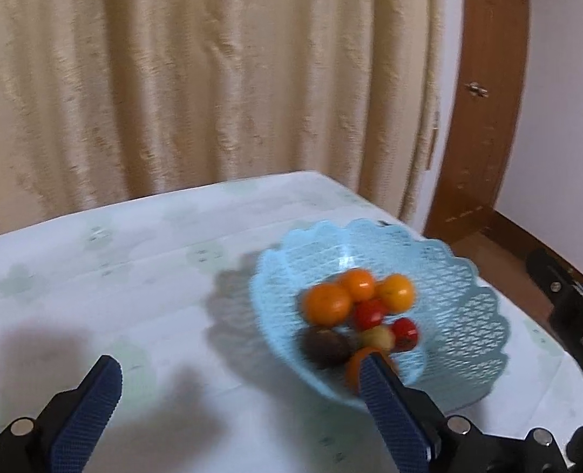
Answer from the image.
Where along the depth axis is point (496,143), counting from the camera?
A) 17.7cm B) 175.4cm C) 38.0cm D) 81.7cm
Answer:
B
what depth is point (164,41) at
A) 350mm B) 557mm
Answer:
B
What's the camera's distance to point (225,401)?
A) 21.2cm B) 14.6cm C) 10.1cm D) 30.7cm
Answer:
A
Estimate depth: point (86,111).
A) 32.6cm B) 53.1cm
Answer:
B
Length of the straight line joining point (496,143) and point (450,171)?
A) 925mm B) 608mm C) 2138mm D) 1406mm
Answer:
B
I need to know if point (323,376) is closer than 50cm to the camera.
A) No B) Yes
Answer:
B
